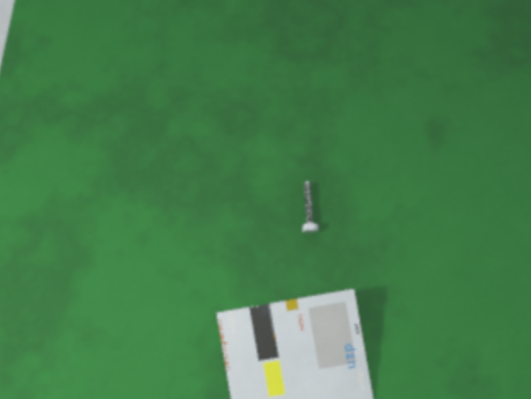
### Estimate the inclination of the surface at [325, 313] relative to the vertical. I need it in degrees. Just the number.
72

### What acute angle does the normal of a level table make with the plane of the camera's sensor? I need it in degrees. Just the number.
68

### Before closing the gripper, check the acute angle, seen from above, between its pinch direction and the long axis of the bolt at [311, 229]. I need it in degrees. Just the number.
86

